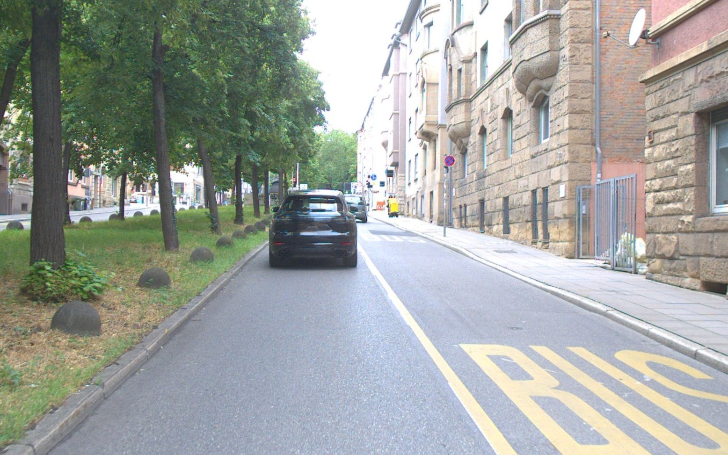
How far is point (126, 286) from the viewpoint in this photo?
10690 millimetres

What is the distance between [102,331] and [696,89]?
10.8 metres

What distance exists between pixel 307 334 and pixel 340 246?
6806 millimetres

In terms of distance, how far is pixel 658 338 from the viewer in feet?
30.3

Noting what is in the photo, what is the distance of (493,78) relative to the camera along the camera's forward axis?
2870 cm

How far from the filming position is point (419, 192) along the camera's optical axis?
1975 inches

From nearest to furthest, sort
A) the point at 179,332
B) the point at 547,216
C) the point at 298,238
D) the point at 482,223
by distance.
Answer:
the point at 179,332
the point at 298,238
the point at 547,216
the point at 482,223

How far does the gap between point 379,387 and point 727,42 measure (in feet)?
30.0

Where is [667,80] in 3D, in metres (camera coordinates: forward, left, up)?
(14.42, -5.74, 2.65)

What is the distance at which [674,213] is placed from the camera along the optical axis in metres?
14.2

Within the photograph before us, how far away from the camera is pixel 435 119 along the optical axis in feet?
142

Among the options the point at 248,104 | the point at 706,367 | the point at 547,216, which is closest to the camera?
the point at 706,367

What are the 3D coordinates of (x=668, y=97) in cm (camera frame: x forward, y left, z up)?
(1440, -574, 234)

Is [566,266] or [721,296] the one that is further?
[566,266]

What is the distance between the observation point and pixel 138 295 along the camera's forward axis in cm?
1073

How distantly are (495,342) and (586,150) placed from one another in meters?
12.6

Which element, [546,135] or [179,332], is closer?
[179,332]

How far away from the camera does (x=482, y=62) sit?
104ft

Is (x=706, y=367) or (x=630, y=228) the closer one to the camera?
(x=706, y=367)

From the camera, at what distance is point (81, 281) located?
916 cm

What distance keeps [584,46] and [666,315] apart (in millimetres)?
11494

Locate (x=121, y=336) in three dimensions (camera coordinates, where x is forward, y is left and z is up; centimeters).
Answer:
(789, 255, -109)

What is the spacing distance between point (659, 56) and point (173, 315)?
10872 mm
